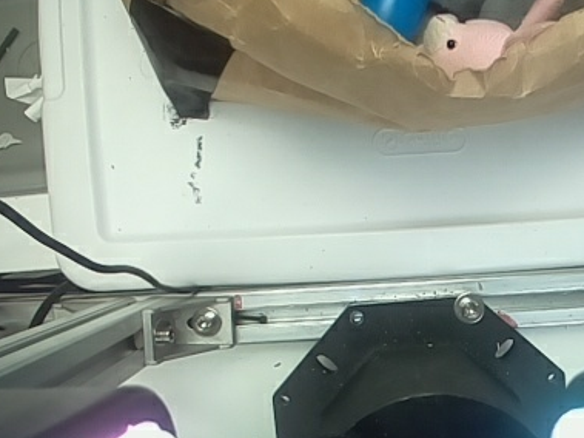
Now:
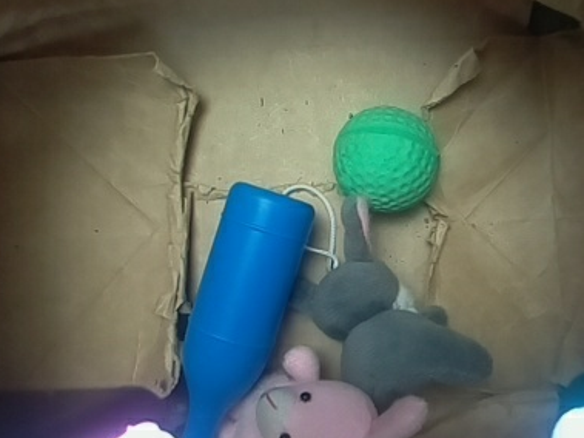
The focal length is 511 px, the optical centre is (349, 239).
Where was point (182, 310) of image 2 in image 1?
out of view
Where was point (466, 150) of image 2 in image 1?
out of view
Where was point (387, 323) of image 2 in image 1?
out of view
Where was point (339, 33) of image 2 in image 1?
out of view
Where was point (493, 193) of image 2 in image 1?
out of view
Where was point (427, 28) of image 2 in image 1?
out of view
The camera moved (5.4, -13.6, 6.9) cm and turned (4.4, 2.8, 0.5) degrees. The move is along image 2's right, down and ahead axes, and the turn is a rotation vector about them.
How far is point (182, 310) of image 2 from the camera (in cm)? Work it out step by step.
In image 1: out of view, so can't triangulate
Depth by eye ~ 20.9 cm
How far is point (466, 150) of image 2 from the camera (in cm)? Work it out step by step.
In image 1: out of view, so can't triangulate
Depth by eye ~ 22.0 cm
